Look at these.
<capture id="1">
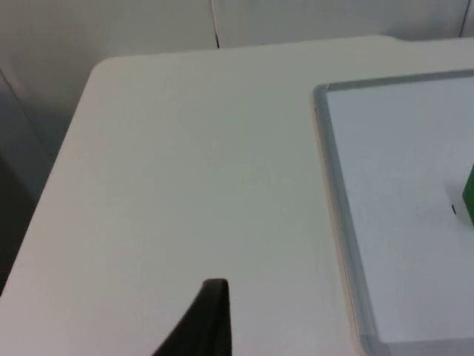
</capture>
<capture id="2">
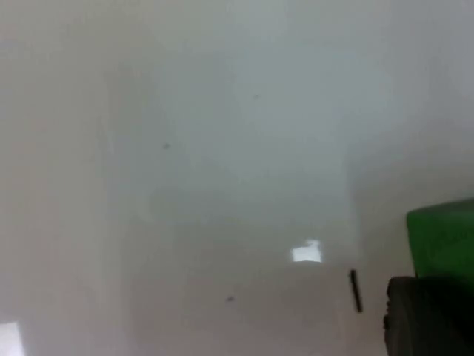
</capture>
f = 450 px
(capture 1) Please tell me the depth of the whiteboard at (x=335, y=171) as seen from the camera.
54.3 cm
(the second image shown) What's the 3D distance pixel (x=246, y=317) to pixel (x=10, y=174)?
7.5 cm
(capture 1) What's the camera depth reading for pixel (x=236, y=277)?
46.1 cm
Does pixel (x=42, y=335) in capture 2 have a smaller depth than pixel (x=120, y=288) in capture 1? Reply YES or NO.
YES
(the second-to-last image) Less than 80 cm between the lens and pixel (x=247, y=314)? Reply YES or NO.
YES
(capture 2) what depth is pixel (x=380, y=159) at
14.0 cm
